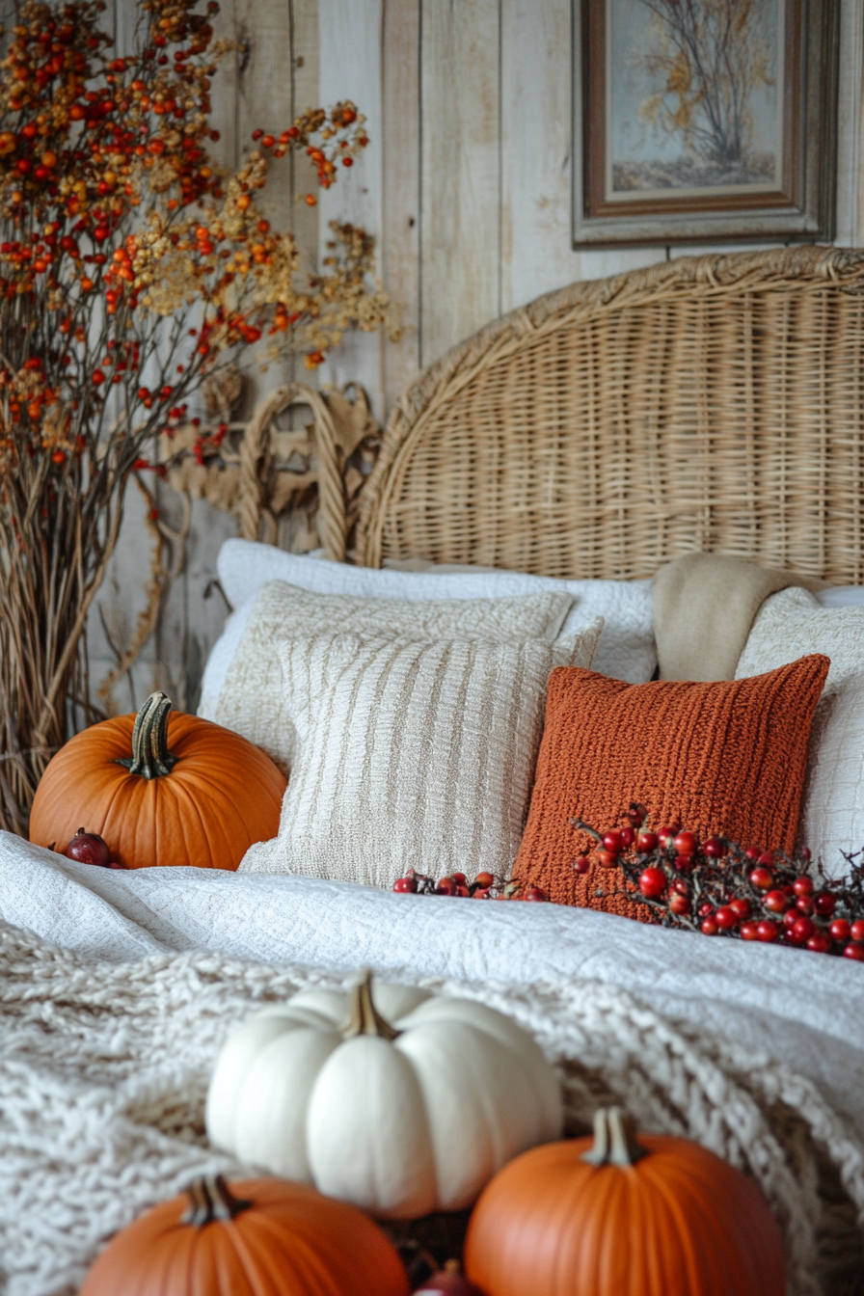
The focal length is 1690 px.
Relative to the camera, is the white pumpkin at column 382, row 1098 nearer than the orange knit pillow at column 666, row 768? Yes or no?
yes
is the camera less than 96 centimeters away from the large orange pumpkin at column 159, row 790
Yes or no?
no
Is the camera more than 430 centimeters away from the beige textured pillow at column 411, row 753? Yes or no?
no
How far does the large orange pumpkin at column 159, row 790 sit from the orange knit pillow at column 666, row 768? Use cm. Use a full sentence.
From the orange knit pillow at column 666, row 768 to the large orange pumpkin at column 159, row 790 it is 72 centimeters.
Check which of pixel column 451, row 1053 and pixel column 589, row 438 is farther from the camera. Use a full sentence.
Of the two, pixel column 451, row 1053 and pixel column 589, row 438, the farther is pixel column 589, row 438.
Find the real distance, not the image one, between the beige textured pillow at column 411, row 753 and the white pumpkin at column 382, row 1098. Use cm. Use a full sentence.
Between the beige textured pillow at column 411, row 753 and the white pumpkin at column 382, row 1098, the distance is 81 centimeters.
